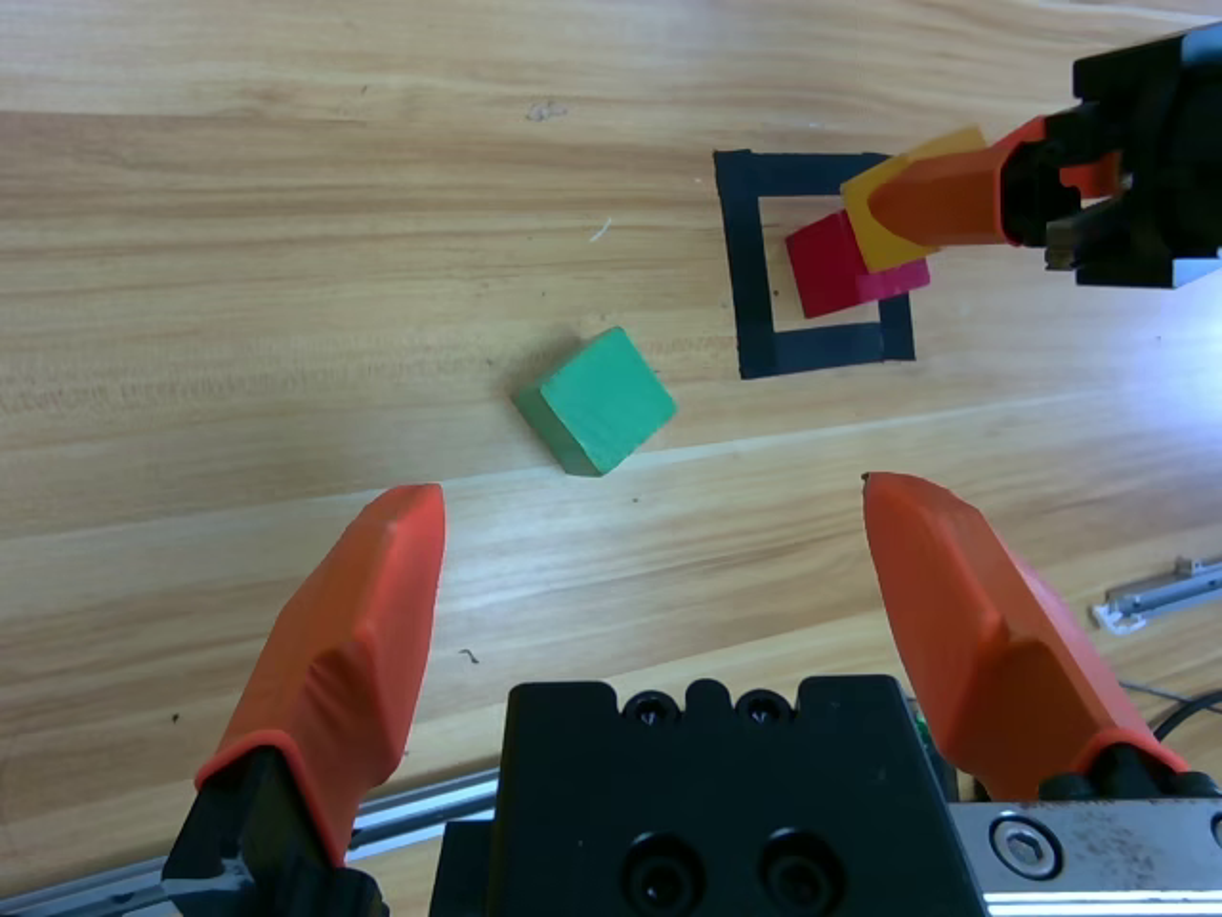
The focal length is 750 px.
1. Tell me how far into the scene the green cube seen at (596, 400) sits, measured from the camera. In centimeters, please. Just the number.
27.3
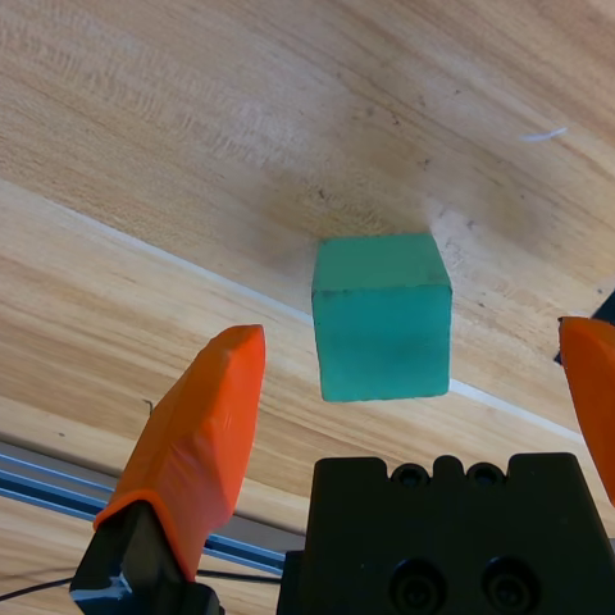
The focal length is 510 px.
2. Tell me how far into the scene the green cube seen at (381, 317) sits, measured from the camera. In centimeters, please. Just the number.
14.6
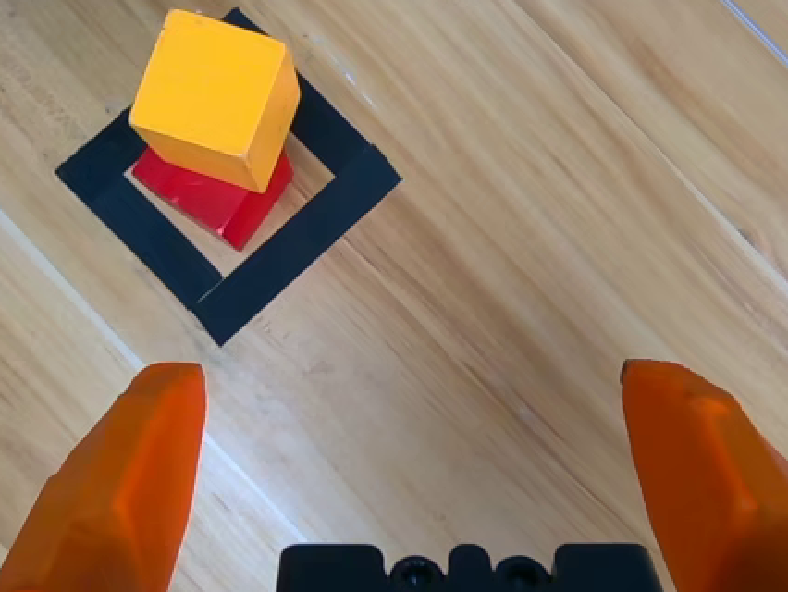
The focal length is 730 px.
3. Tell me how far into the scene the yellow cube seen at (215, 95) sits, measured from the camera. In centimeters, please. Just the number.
22.1
